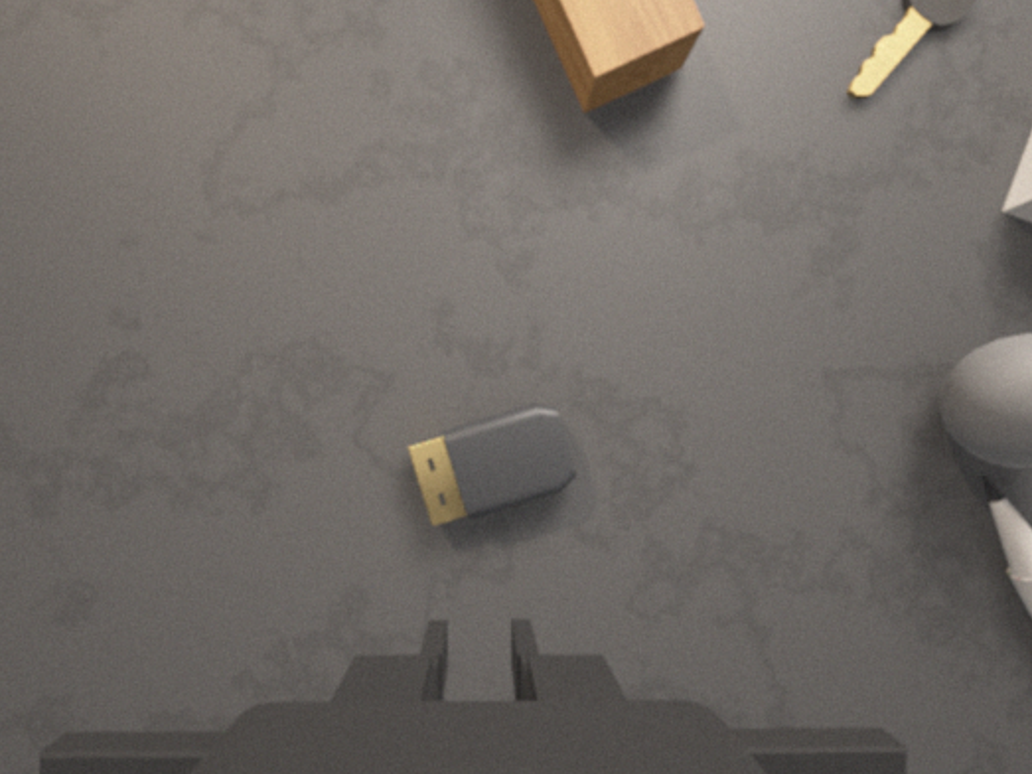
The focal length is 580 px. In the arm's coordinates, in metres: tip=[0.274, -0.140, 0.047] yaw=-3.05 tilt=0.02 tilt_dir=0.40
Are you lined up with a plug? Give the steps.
Plug: at (494, 463)
Where the gripper would land: (483, 576)
Gap right in the picture ≈ 0.004 m
Gap up in the picture ≈ 0.039 m
Picture right, in the arm's axes = (cos(yaw), sin(yaw)) = (cos(-3.05), sin(-3.05)) = (-0.996, -0.091)
Picture up, in the arm's axes = (-sin(yaw), cos(yaw)) = (0.091, -0.996)
Move = gap right × picture right + gap up × picture up = 0.004 × (-0.996, -0.091) + 0.039 × (0.091, -0.996) = (0.000, -0.039) m
New position = tip + move = (0.274, -0.140) + (0.000, -0.039) = (0.274, -0.179) m
Length of the move = √(0.000² + (-0.039)²) = 0.039 m
Lined up (within 0.02 m)? 0.039 ≥ 0.02, so no
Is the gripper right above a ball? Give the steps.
Ball: at (1031, 401)
Where the gripper would land: (483, 576)
Gap right in the picture ≈ 0.150 m
Gap up in the picture ≈ 0.058 m
Picture right, in the arm's axes = (cos(yaw), sin(yaw)) = (cos(-3.05), sin(-3.05)) = (-0.996, -0.091)
Picture up, in the arm's axes = (-sin(yaw), cos(yaw)) = (0.091, -0.996)
Move = gap right × picture right + gap up × picture up = 0.150 × (-0.996, -0.091) + 0.058 × (0.091, -0.996) = (-0.144, -0.071) m
New position = tip + move = (0.274, -0.140) + (-0.144, -0.071) = (0.130, -0.211) m
Length of the move = √((-0.144)² + (-0.071)²) = 0.161 m
Lined up (within 0.02 m)? 0.161 ≥ 0.02, so no
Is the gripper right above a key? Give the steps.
Key: at (924, 10)
Where the gripper would land: (483, 576)
Gap right in the picture ≈ 0.142 m
Gap up in the picture ≈ 0.185 m
Picture right, in the arm's axes = (cos(yaw), sin(yaw)) = (cos(-3.05), sin(-3.05)) = (-0.996, -0.091)
Picture up, in the arm's axes = (-sin(yaw), cos(yaw)) = (0.091, -0.996)
Move = gap right × picture right + gap up × picture up = 0.142 × (-0.996, -0.091) + 0.185 × (0.091, -0.996) = (-0.125, -0.197) m
New position = tip + move = (0.274, -0.140) + (-0.125, -0.197) = (0.149, -0.337) m
Length of the move = √((-0.125)² + (-0.197)²) = 0.233 m
Lined up (within 0.02 m)? 0.233 ≥ 0.02, so no
